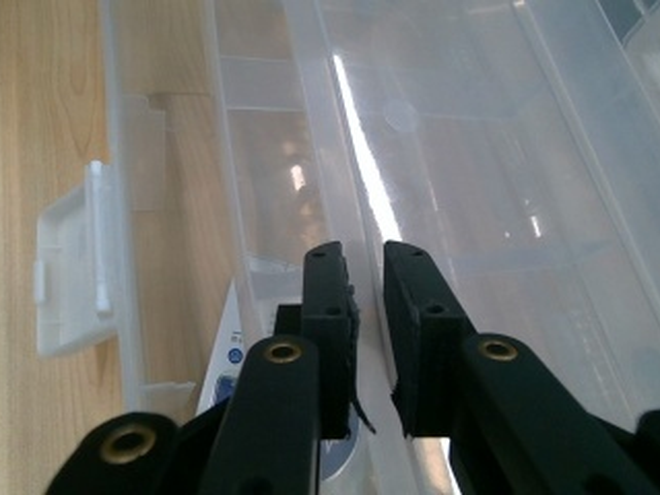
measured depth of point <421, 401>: 0.075 m
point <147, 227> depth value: 0.274 m
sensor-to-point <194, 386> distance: 0.246 m
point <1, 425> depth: 0.212 m
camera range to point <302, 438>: 0.053 m
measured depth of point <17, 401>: 0.218 m
